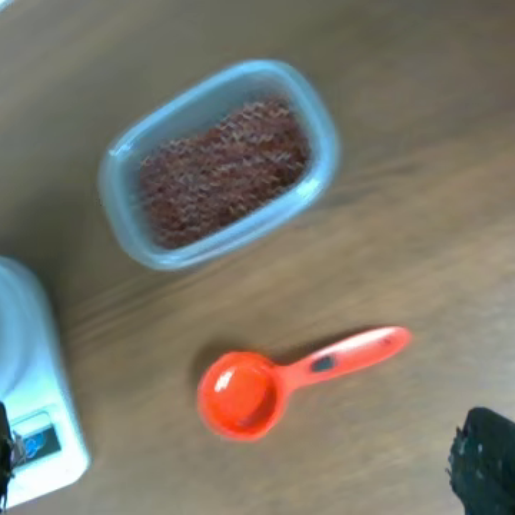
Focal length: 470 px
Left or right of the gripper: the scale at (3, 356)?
left
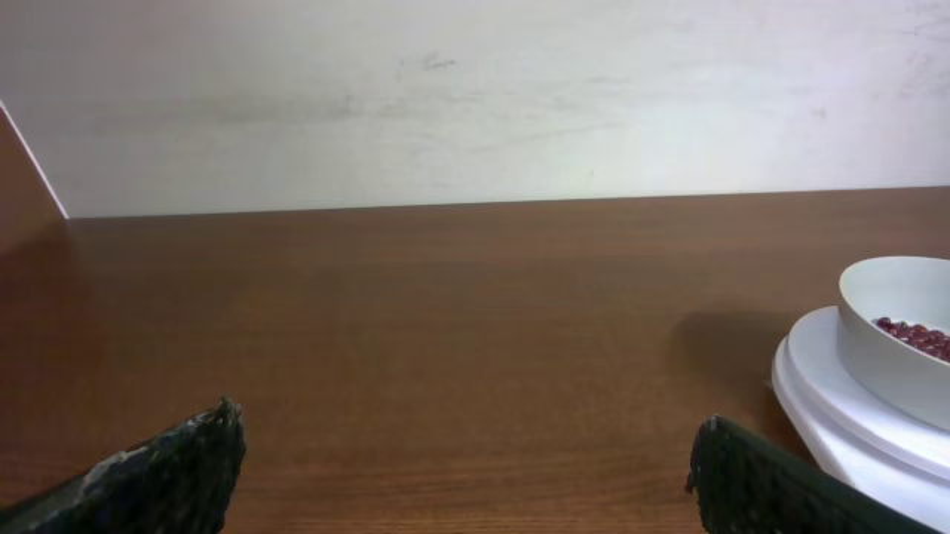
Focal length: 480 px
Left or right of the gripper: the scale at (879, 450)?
right
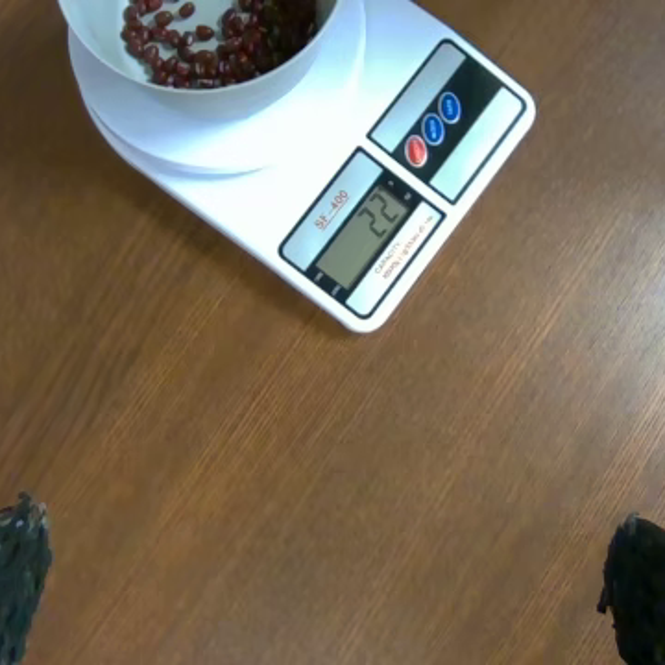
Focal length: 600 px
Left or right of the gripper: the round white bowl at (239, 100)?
left
